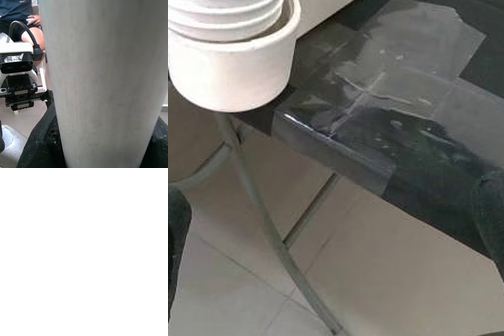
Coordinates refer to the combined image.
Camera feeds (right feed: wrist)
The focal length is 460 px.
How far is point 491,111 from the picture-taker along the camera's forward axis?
23.9cm

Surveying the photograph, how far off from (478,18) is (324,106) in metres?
0.127

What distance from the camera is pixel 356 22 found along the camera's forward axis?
10.49 inches

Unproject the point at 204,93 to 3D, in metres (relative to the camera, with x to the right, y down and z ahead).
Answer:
(-0.059, -0.033, 0.203)

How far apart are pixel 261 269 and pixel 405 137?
0.712 metres

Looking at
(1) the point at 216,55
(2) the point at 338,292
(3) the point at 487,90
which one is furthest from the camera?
(2) the point at 338,292

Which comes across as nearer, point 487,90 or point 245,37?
point 245,37

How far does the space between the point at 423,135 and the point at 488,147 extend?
0.100 feet

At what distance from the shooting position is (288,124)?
0.222m

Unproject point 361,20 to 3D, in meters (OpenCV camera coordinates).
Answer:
(0.015, -0.085, 0.268)

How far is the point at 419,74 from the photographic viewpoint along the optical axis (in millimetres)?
248

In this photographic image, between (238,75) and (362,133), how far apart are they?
0.208 feet

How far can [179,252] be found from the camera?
0.303 ft

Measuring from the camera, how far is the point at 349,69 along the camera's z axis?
24.2 centimetres

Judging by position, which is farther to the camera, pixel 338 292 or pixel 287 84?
pixel 338 292

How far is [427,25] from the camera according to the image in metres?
0.275

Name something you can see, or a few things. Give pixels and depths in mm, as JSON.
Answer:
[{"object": "socket cup", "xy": [227, 59], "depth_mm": 178}]

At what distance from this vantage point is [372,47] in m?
0.255
